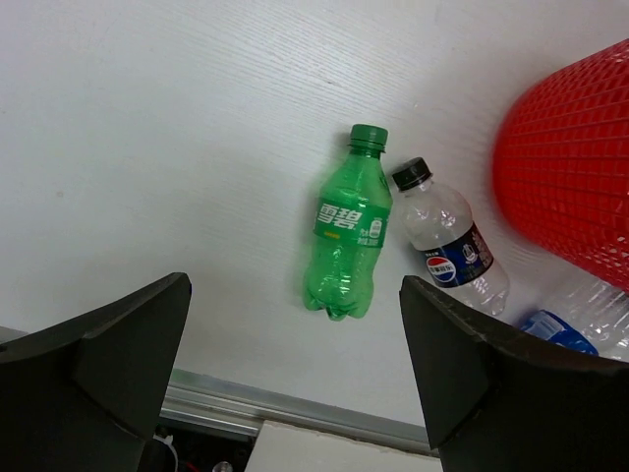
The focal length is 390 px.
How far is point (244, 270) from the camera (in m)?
0.352
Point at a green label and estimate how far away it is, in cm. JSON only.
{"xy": [359, 223], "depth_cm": 29.6}
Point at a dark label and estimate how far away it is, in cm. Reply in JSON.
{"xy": [457, 263], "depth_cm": 32.4}
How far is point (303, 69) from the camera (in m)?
0.322
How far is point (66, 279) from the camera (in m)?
0.330
